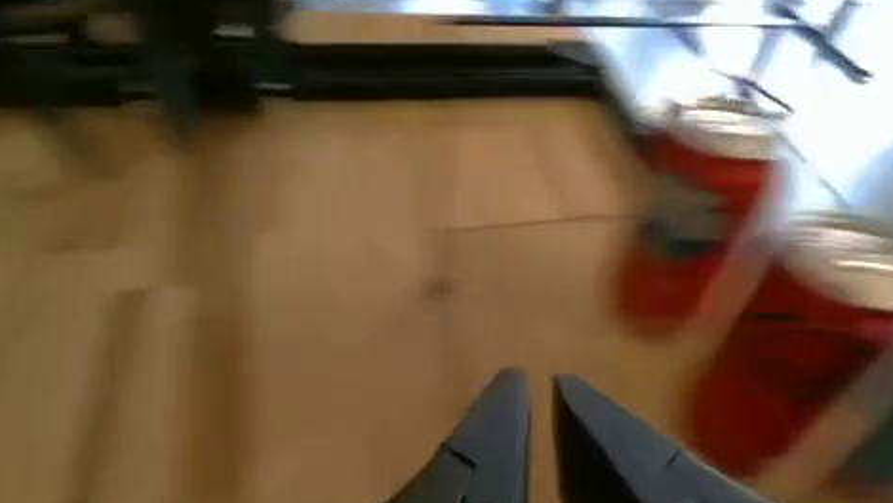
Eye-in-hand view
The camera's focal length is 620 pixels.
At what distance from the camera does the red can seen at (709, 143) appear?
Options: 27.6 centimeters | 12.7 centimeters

27.6 centimeters

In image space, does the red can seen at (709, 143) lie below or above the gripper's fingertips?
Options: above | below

above

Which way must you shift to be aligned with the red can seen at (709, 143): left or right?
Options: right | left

right

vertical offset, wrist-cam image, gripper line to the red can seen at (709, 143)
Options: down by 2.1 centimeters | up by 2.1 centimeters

up by 2.1 centimeters

